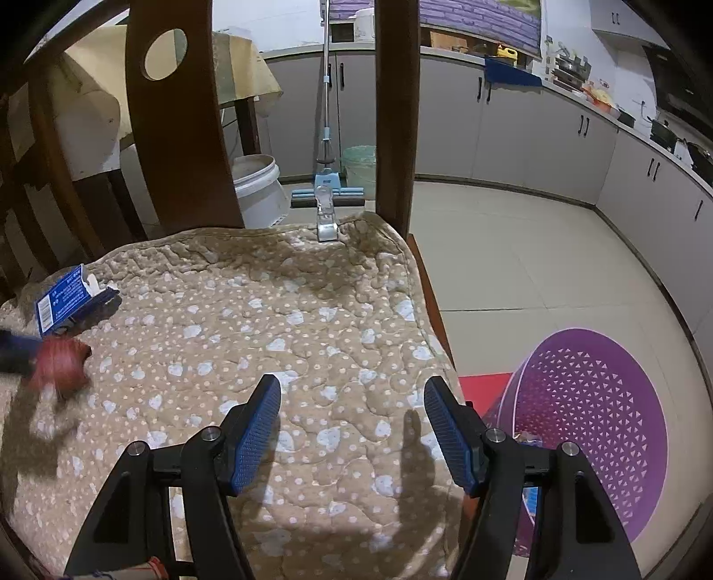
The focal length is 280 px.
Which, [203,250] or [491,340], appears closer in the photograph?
[203,250]

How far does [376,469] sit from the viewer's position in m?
0.118

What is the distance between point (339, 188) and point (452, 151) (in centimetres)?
66.0

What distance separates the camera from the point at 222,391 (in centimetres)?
15.0

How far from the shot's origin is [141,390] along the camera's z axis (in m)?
0.146

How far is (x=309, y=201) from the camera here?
3.684ft

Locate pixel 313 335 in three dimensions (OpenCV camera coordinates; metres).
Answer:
(-0.025, 0.018, 0.181)

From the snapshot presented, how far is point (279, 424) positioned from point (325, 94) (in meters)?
1.304

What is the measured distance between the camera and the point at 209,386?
0.501ft

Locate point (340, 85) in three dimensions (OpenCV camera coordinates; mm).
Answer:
(-53, -1018, 948)

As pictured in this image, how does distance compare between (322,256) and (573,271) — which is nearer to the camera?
(322,256)

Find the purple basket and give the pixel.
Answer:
(592, 401)

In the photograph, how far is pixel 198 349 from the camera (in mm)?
174

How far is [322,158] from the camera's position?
3.670 feet

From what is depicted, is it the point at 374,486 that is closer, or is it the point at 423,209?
the point at 374,486

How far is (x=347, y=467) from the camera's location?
12.0cm

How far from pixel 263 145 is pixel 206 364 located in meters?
1.353

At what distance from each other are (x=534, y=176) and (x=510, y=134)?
0.333 metres
